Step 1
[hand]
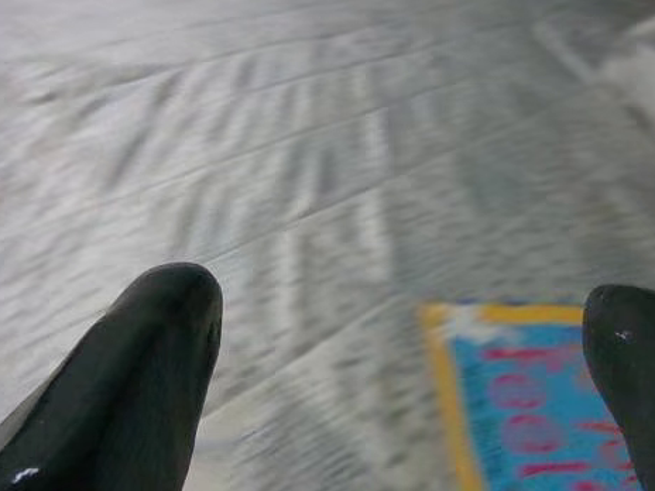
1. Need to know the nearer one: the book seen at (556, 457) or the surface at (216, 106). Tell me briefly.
Closer: the book seen at (556, 457)
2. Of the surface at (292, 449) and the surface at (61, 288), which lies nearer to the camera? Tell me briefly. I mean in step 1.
The surface at (292, 449) is nearer.
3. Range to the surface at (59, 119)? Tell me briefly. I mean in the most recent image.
Looks like 534 millimeters.
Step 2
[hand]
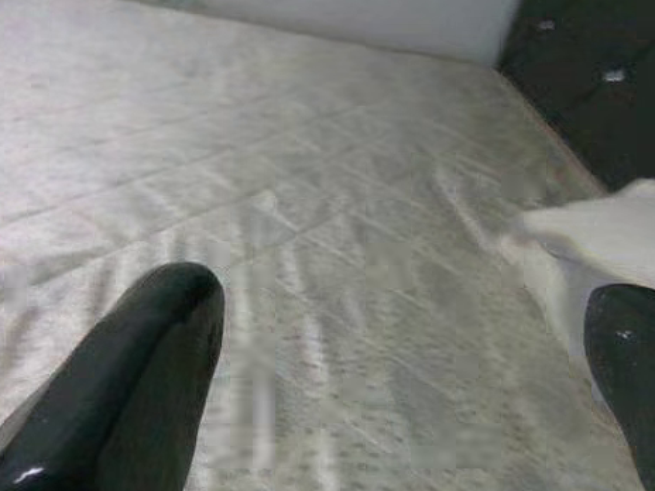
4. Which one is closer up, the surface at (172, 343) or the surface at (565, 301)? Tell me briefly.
Looks like the surface at (172, 343).
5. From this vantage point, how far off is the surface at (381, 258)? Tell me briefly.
Depth: 702 millimeters.
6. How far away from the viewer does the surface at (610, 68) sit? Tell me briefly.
Its depth is about 986 millimeters.
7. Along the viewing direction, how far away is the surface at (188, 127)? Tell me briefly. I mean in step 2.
About 854 millimeters from the camera.
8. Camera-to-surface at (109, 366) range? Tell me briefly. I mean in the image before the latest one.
About 69 millimeters.
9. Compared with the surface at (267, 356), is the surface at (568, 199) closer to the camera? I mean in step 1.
No
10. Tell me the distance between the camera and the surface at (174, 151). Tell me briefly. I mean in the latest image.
I'd say 794 millimeters.
